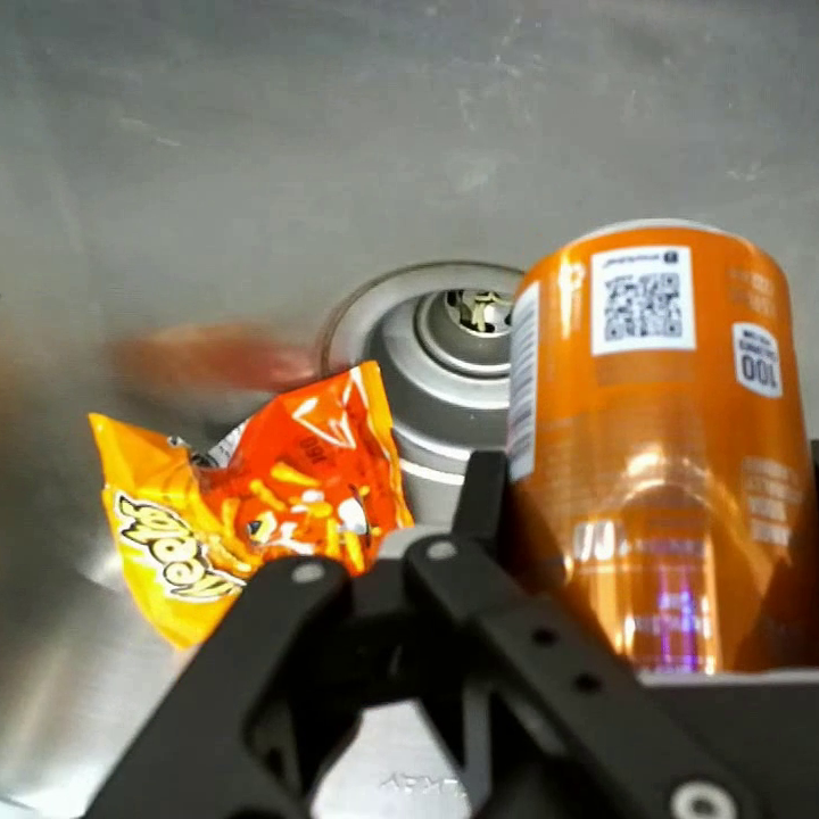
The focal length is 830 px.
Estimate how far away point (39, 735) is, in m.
0.333
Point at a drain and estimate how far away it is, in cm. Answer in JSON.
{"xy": [420, 322], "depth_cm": 34.6}
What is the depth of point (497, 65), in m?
0.223
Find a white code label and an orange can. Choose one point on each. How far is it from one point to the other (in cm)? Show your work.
White code label: at (758, 354), depth ≈ 14.4 cm
Orange can: at (656, 428), depth ≈ 13.4 cm
Gap across the image ≈ 2.3 cm
Depth gap = 14.4 - 13.4 = 1.0 cm
Total distance = √(gap across the image² + depth gap²) = √(2.3² + 1.0²) = 2.5 cm
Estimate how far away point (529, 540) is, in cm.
14.0
